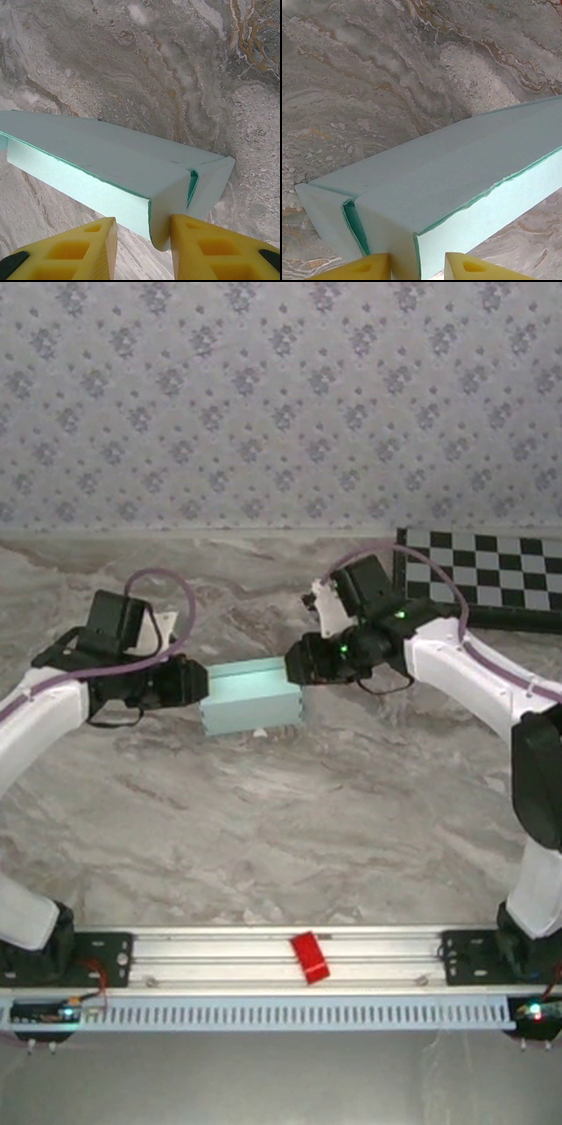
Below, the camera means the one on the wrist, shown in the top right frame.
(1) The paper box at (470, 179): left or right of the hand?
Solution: Right.
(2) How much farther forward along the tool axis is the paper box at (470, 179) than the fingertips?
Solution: Close to 0.018 m.
